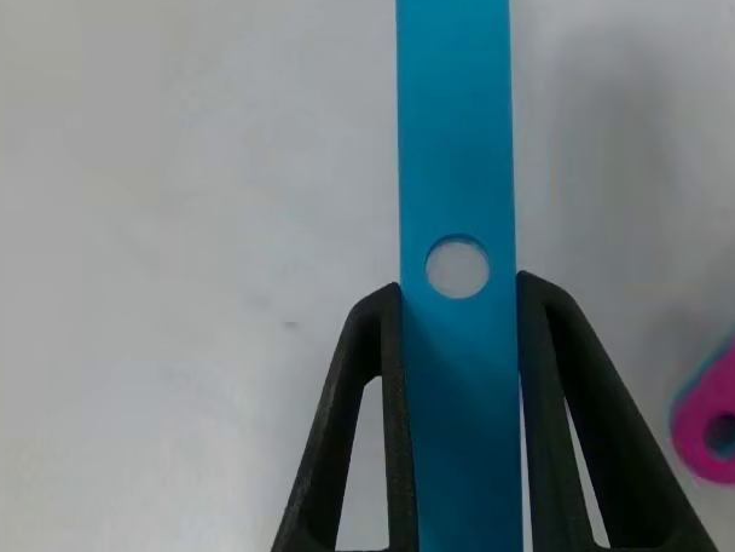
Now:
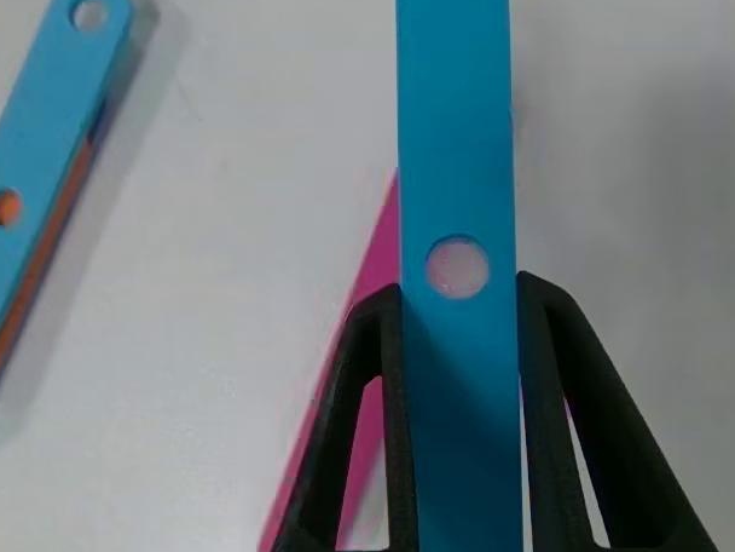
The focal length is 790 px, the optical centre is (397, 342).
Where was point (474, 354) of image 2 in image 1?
moved
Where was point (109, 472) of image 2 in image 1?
out of view
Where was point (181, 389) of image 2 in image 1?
out of view
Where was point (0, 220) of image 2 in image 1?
out of view
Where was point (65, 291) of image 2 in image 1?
out of view
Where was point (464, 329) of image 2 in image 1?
moved
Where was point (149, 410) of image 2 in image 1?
out of view
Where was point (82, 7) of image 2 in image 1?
out of view
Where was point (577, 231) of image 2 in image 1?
out of view
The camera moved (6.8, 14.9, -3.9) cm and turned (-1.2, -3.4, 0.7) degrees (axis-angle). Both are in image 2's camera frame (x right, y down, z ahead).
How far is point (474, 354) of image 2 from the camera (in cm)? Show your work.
Same point in image 1: it moved, so can't triangulate
Depth by eye ≈ 12.9 cm
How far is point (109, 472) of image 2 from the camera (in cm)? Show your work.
Same point in image 1: out of view, so can't triangulate
Depth by eye ≈ 19.0 cm
